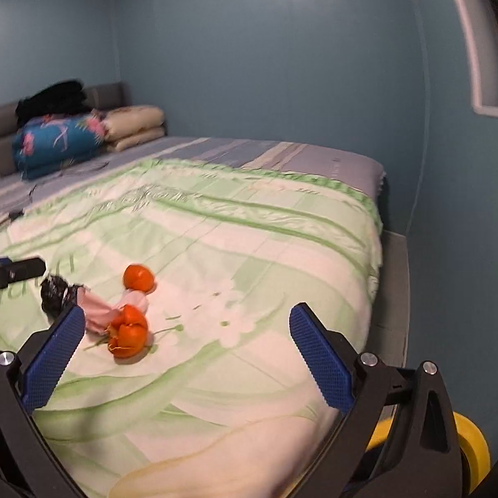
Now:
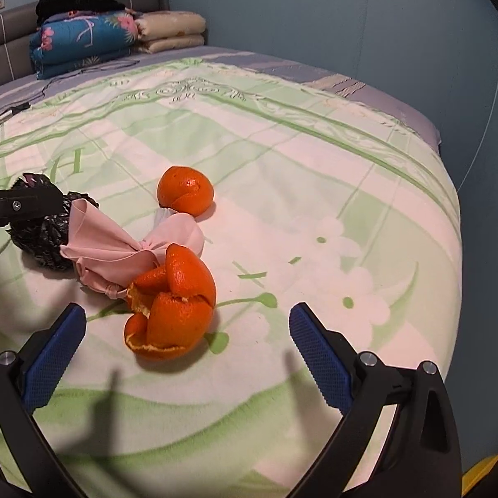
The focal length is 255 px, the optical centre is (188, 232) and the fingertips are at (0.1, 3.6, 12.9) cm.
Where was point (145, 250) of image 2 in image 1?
[115, 309]
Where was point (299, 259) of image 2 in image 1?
[199, 306]
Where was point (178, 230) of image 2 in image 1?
[133, 299]
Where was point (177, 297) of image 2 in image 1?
[127, 324]
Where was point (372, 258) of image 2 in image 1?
[250, 297]
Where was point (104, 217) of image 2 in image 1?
[95, 295]
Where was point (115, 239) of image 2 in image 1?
[101, 305]
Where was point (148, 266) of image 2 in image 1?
[117, 316]
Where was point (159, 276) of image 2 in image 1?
[121, 319]
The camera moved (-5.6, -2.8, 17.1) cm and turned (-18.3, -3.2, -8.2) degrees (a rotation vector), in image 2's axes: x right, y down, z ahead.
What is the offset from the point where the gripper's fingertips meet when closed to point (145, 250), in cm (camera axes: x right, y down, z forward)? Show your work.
Match in image 1: (115, 309)
Lens distortion: too large to triangulate
Estimated depth ~ 15.2 cm
Right of the camera = (x - centre x) * depth / focal length = (145 - 188) * 15.2 / 255 = -2.6 cm
Down from the camera = (y - centre y) * depth / focal length = (250 - 232) * 15.2 / 255 = 1.1 cm
Offset = (right, down, depth) - fingertips = (-2.6, 1.1, 15.2) - (0.1, 3.6, 12.9) = (-2.7, -2.5, 2.3) cm
Between the fingers? no
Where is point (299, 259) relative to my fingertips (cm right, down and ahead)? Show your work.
Match in image 1: (199, 306)
Lens distortion: too large to triangulate
Estimated depth ~ 18.0 cm
Right of the camera ~ 8.4 cm
Down from the camera ~ 2.1 cm
Offset = (right, down, depth) - fingertips = (8.4, 2.1, 18.0) - (0.1, 3.6, 12.9) = (8.3, -1.5, 5.1) cm
Between the fingers? no
